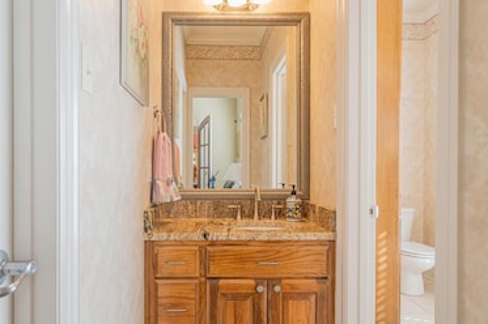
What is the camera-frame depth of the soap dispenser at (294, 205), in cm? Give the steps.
Edge pixels: (293, 184), (293, 220)
Real span across the line of sight ≈ 23.2 cm
Span in the image = 220 − 184 = 36 px
Focal length ≈ 360 px
Distance from the camera = focal length × real span ÷ span in the image = 360 × 23.2 ÷ 36 = 232.0 cm
